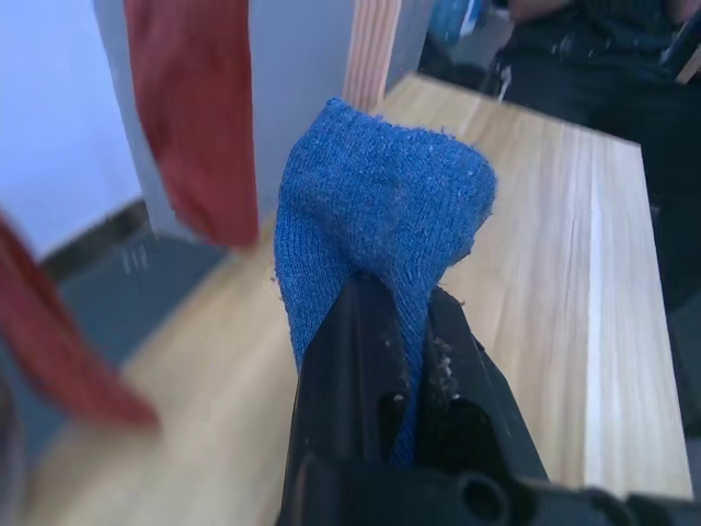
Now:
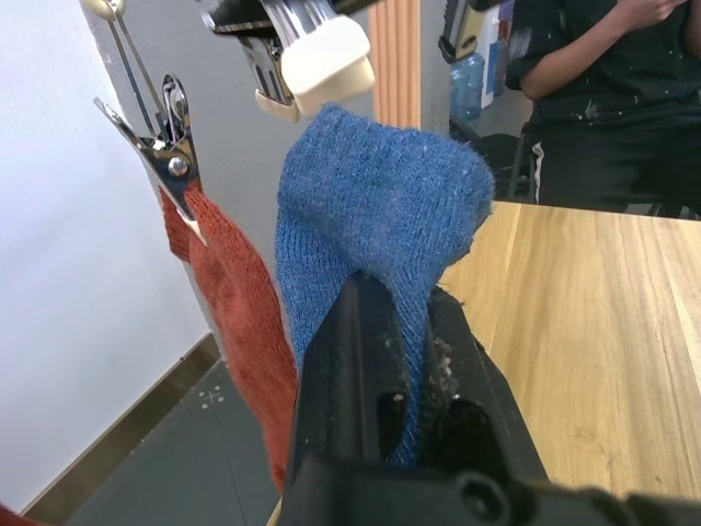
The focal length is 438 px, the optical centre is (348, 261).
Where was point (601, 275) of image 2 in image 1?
[537, 163]
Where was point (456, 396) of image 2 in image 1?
on the gripper
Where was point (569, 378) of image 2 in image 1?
[489, 232]
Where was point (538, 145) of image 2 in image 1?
[508, 69]
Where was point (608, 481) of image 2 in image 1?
[502, 304]
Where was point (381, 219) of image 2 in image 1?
moved
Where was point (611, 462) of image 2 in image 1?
[508, 293]
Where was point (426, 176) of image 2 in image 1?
moved
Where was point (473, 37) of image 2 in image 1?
out of view
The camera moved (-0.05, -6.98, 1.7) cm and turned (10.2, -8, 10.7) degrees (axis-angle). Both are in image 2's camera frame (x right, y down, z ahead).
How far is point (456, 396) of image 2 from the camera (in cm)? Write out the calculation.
Match in image 1: it moves with the camera, so can't triangulate
Estimated depth ≈ 6.2 cm
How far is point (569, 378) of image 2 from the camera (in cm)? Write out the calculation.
Match in image 1: (489, 232)
Lens distortion: small
Corrected for the turn = (489, 232) rotated by (-10.2, 8, -10.7) degrees = (559, 277)
Shift in y = 277 − 378 = -101 px
Pixels from centre = 277 − 261 = 16 px
Depth = (focal length × move down − pixels from centre × move ahead) ÷ shift = (438 × (-6.98) − 16 × 1.7) ÷ (-101) = (-3057.24 − 27.2) ÷ (-101) = -3084.44 ÷ (-101) = 30.5 cm
